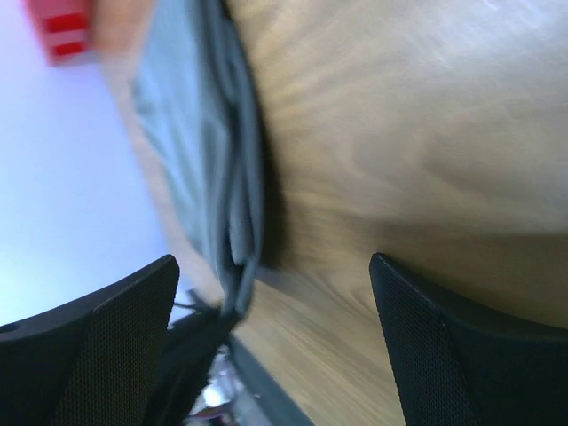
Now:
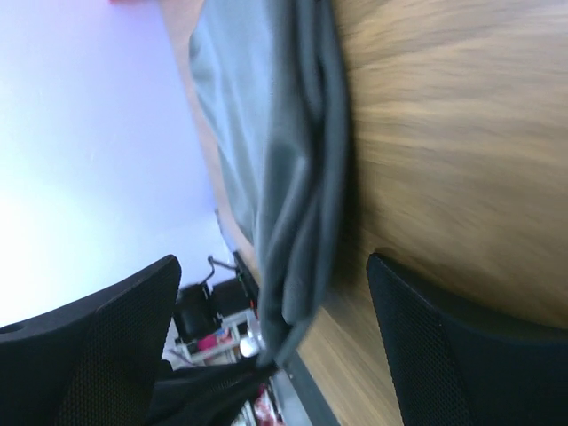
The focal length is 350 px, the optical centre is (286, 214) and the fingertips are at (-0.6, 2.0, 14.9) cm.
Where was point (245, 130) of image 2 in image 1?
[186, 139]
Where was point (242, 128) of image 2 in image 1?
[183, 139]
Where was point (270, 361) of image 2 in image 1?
[230, 309]
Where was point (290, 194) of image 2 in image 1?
[220, 159]
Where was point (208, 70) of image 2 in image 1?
[150, 104]
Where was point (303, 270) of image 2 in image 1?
[241, 215]
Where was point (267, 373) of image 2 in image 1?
[229, 322]
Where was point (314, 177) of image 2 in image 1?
[235, 147]
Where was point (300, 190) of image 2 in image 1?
[227, 154]
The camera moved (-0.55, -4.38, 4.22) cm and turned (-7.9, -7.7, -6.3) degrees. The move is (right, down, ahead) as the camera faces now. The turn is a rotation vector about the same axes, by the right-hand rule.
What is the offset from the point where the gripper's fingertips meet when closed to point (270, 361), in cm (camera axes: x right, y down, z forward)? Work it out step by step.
Match in image 1: (230, 309)
Lens distortion: small
With the camera's turn undone = (230, 309) rotated by (7.9, 7.7, 6.3) degrees = (271, 254)
Parallax in y = 254 - 361 = -107 px
Pixels from centre = 254 - 214 = 40 px
Depth = (focal length * move down - pixels from centre * move ahead) / parallax = (350 * (-4.38) - 40 * 4.22) / (-107) = (-1533 - 168.8) / (-107) = -1701.8 / (-107) = 15.9 cm
Right of the camera = (x - centre x) * depth / focal length = (270 - 286) * 15.9 / 350 = -0.7 cm
Down from the camera = (y - centre y) * depth / focal length = (361 - 214) * 15.9 / 350 = 6.7 cm
From the fingertips = (right, down, depth) - fingertips = (-0.7, 6.7, 15.9) - (-0.6, 2.0, 14.9) = (-0.1, 4.7, 1.0) cm
Between the fingers? no
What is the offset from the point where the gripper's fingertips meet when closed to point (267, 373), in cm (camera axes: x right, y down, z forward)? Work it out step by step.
Match in image 1: (229, 322)
Lens distortion: small
With the camera's turn undone = (229, 322) rotated by (7.9, 7.7, 6.3) degrees = (269, 266)
Parallax in y = 266 - 373 = -107 px
Pixels from centre = 266 - 214 = 52 px
Depth = (focal length * move down - pixels from centre * move ahead) / parallax = (350 * (-4.38) - 52 * 4.22) / (-107) = (-1533 - 219.44) / (-107) = -1752.44 / (-107) = 16.4 cm
Right of the camera = (x - centre x) * depth / focal length = (267 - 286) * 16.4 / 350 = -0.9 cm
Down from the camera = (y - centre y) * depth / focal length = (373 - 214) * 16.4 / 350 = 7.5 cm
From the fingertips = (right, down, depth) - fingertips = (-0.9, 7.5, 16.4) - (-0.6, 2.0, 14.9) = (-0.3, 5.5, 1.5) cm
Between the fingers? no
